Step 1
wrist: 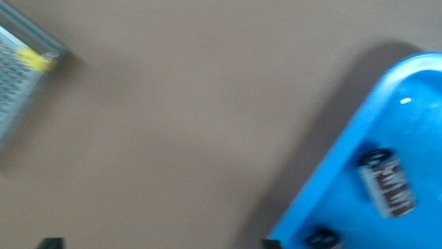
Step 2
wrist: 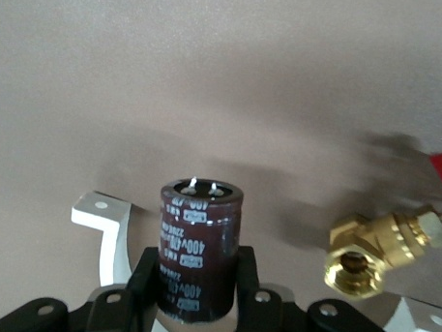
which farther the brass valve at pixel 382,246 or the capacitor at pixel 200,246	the brass valve
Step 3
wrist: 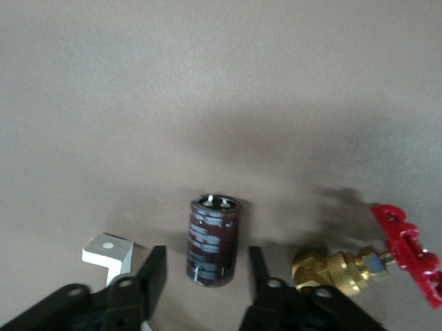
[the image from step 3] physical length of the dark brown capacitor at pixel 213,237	5.3 cm
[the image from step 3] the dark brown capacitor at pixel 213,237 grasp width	2.8 cm
